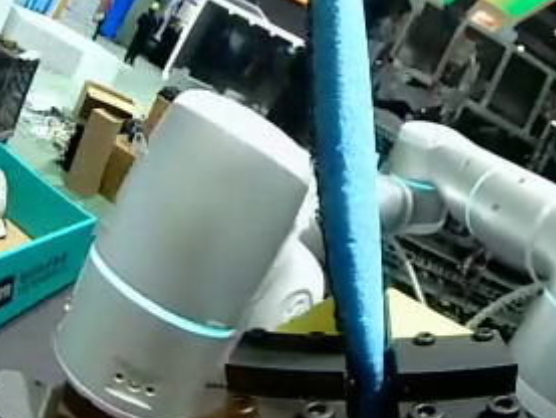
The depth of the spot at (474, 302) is 2.33 meters.
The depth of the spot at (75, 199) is 2.80 meters.
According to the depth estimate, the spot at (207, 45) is 6.32 meters from the camera.
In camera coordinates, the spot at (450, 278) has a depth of 2.32 meters.
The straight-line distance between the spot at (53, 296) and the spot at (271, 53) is 6.04 meters.
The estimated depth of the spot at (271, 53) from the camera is 6.19 meters.
